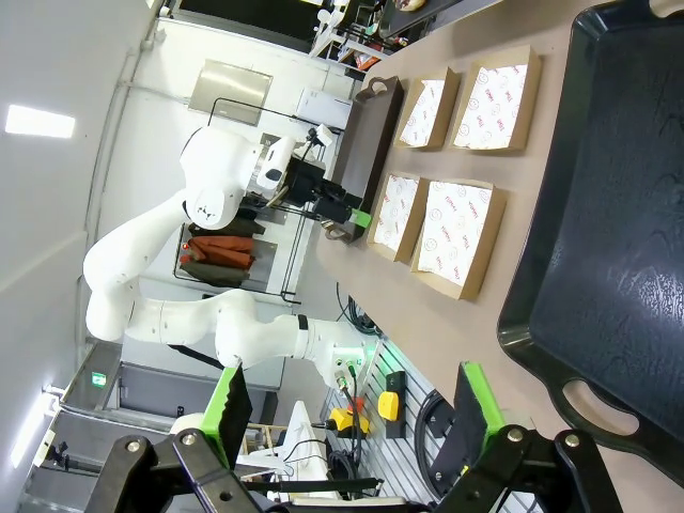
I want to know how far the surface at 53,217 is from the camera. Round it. 2.6m
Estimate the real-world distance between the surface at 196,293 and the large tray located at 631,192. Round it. 4.4m
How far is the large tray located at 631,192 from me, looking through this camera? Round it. 0.3m
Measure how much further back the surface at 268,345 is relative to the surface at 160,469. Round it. 0.9m
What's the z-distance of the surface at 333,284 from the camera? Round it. 3.5m
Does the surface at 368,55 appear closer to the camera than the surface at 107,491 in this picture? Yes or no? No
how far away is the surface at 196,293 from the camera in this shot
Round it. 4.2m
